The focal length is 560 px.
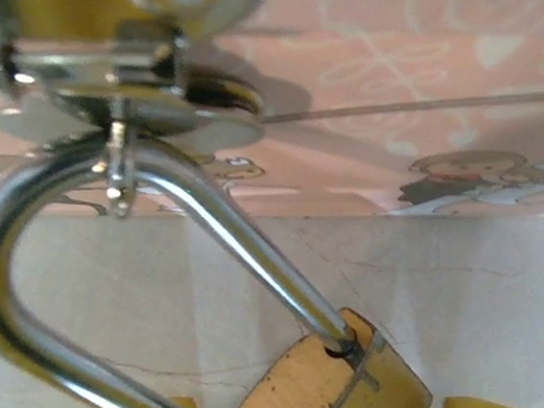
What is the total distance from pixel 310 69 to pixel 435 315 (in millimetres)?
67

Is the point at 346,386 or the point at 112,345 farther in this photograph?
the point at 112,345

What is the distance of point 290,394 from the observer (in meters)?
0.087

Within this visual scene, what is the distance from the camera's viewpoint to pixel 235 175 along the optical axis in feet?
0.255

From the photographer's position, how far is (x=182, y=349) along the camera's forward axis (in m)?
0.099

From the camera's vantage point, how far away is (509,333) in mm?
99

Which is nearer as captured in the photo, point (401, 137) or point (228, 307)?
point (401, 137)

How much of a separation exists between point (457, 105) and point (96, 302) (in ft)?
0.242

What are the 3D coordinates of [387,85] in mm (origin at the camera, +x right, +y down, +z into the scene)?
(11, -11, 50)

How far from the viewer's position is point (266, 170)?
0.250 feet

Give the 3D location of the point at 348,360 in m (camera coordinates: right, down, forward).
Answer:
(0.012, 0.024, 0.083)

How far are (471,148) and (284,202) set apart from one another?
3.5 cm

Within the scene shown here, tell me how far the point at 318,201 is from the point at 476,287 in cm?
3.5

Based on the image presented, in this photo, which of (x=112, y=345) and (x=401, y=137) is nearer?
(x=401, y=137)

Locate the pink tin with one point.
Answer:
[506,34]

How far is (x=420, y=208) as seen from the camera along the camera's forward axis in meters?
0.097

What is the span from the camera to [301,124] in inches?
2.39

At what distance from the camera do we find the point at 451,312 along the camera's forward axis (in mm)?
100
